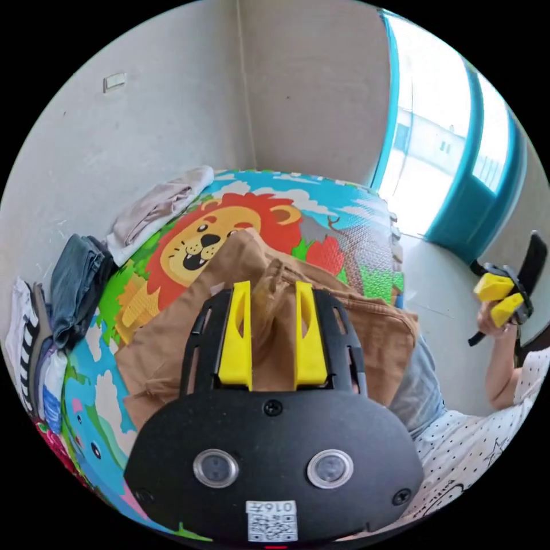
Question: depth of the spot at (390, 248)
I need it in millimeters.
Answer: 345 millimeters.

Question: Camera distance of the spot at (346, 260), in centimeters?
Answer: 32.8 centimeters.

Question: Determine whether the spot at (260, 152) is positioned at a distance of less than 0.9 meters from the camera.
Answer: No.

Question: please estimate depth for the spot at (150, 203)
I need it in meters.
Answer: 0.483 meters.

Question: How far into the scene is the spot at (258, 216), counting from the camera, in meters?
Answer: 0.437 meters.

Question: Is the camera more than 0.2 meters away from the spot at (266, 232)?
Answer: Yes.

